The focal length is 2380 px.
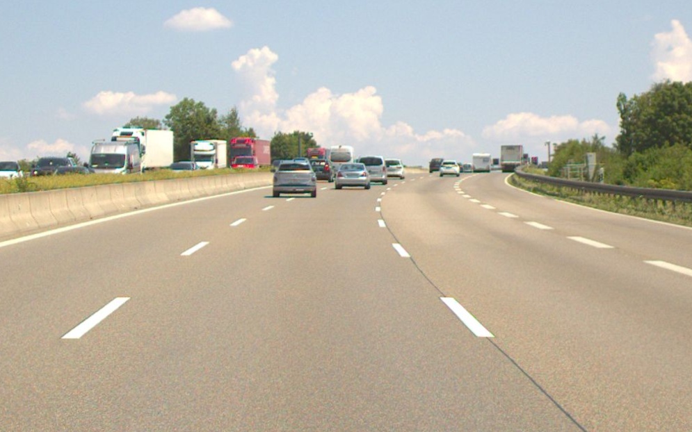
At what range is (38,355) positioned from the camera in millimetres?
18322

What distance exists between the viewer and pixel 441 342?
19806 millimetres

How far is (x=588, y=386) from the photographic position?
16.2 metres

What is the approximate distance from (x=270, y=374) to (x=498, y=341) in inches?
144

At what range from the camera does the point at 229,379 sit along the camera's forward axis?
16.5m

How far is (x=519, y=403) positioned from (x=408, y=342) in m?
4.70

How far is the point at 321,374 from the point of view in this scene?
1710 cm

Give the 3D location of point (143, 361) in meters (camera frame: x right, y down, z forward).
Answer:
(-1.51, 1.08, 17.75)

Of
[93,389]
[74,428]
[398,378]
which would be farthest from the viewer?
[398,378]

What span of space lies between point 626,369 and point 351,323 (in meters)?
4.98

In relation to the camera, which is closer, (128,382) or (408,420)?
(408,420)

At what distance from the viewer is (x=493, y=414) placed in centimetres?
1437

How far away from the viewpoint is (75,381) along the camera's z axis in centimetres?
1626

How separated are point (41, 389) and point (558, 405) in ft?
11.1

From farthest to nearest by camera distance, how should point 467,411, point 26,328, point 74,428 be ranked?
point 26,328 → point 467,411 → point 74,428

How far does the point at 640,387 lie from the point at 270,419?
327 cm

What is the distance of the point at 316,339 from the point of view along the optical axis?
66.2 ft

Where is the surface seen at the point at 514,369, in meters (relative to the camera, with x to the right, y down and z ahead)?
(1.23, 1.11, 17.40)

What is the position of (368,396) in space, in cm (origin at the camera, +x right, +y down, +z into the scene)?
(15, 116, 1538)

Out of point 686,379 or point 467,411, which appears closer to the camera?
point 467,411

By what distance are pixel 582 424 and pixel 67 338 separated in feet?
23.8

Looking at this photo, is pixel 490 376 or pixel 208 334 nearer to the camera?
pixel 490 376

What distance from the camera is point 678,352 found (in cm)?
1933
